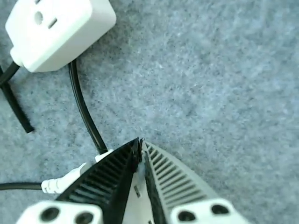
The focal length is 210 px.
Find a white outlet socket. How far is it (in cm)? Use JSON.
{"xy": [56, 27], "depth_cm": 9.0}
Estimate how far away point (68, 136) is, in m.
0.136
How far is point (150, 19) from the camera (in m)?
0.103
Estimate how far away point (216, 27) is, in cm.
9.8
